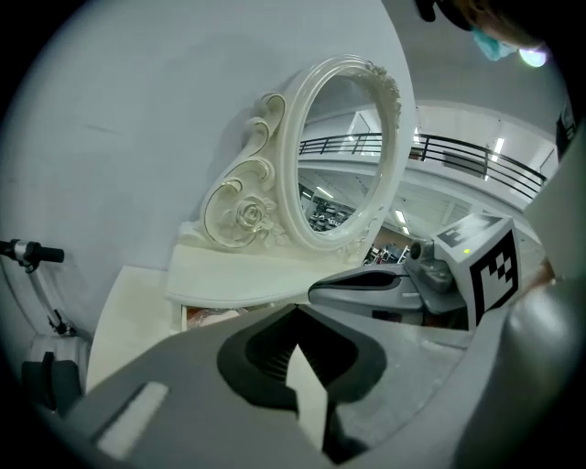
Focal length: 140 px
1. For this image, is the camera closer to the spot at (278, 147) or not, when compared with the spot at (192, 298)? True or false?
False
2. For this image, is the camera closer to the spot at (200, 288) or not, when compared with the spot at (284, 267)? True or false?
True
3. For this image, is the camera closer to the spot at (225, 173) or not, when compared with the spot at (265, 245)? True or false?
True
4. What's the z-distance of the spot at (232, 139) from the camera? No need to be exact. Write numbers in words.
Twenty-two centimetres
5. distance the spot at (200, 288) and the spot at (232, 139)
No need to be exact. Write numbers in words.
Twenty-seven centimetres
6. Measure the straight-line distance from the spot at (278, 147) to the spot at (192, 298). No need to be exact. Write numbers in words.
Twenty-eight centimetres
